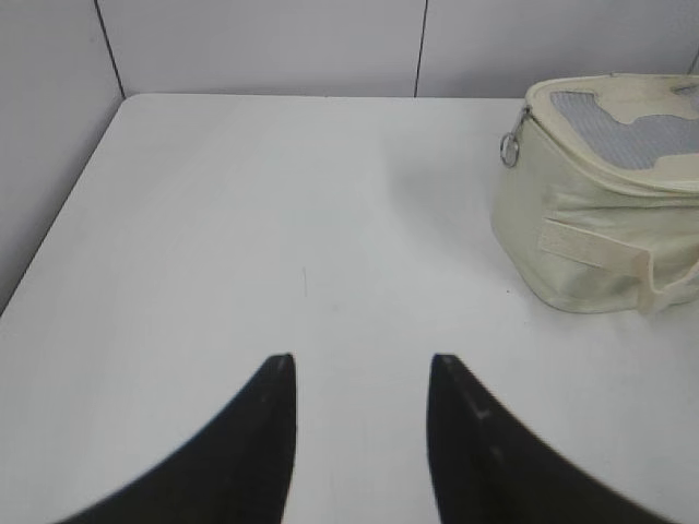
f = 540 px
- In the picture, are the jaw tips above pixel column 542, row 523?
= yes
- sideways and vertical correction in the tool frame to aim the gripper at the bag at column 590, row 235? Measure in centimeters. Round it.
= right by 18 and down by 6
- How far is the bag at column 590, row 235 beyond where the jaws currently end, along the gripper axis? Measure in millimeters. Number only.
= 287
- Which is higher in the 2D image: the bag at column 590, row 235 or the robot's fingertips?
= the bag at column 590, row 235
